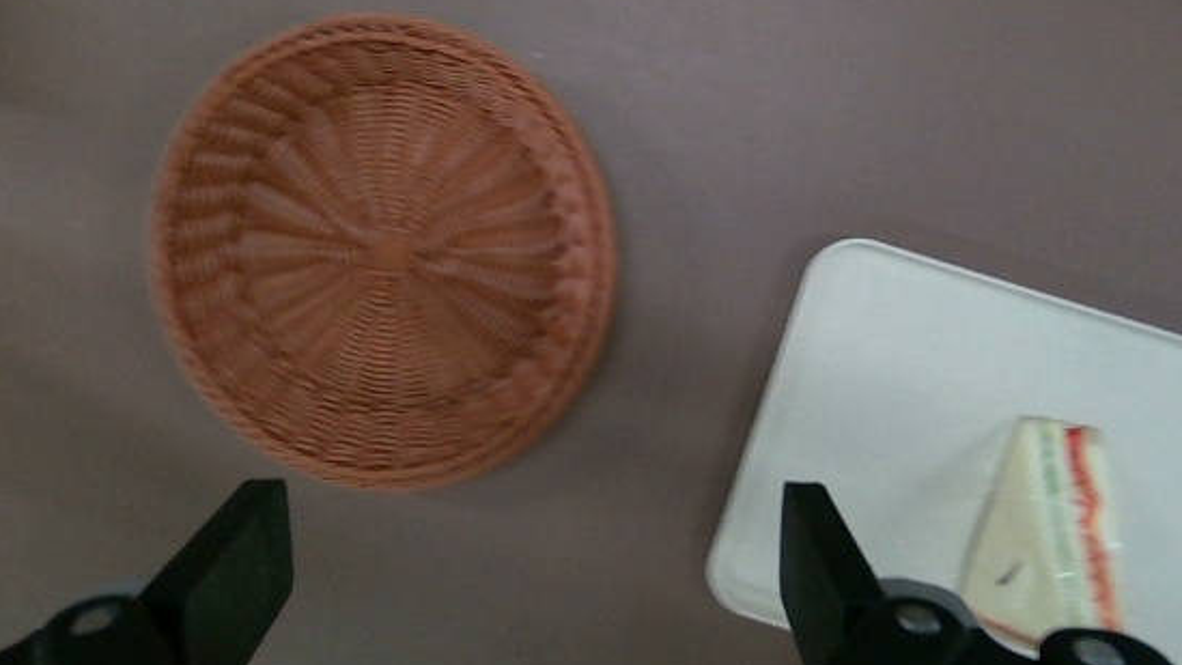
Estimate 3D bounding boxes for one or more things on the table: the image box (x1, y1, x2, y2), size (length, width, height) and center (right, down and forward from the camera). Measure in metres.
1. brown wicker basket: [153, 15, 616, 489], [0.283, 0.282, 0.057], [-0.129, -0.050, 0.534] m

